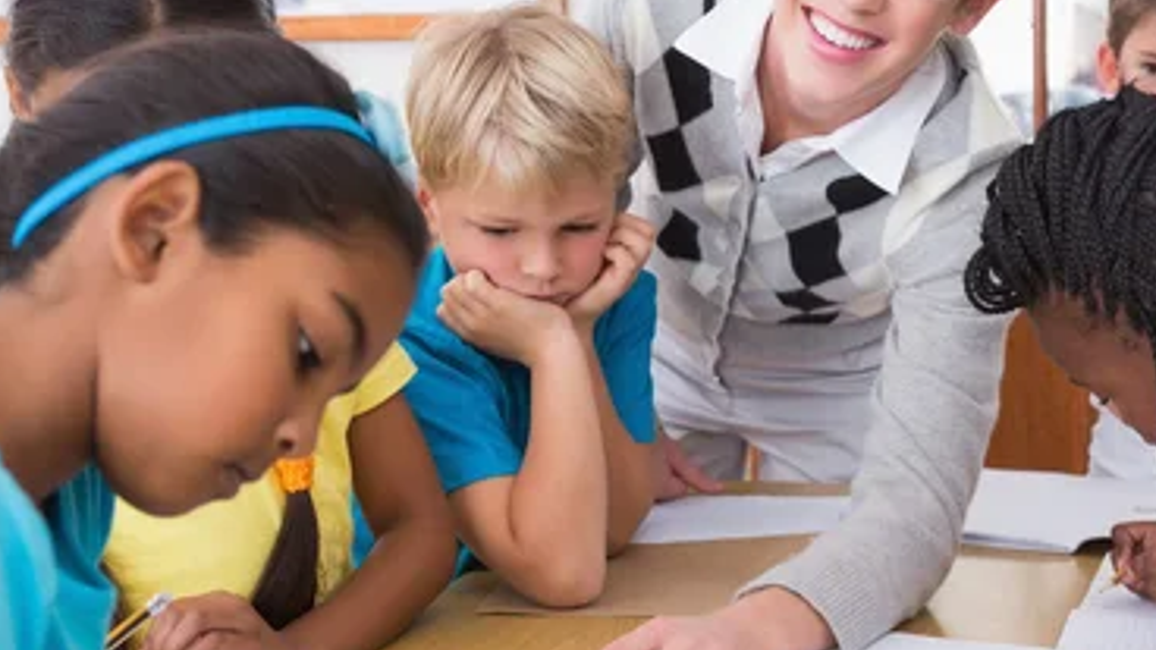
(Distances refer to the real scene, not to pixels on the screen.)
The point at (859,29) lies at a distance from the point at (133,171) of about 0.92 metres.
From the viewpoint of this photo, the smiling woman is 2.48 metres away.
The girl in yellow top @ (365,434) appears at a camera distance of 2.11 metres.
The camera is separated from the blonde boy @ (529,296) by 2.29 metres.
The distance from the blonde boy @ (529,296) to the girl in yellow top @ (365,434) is 0.23 metres.
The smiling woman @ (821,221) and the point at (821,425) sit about 0.32 metres from each other.
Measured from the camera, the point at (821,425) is 2.73 metres away.
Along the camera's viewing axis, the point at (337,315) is 1.57 metres out.
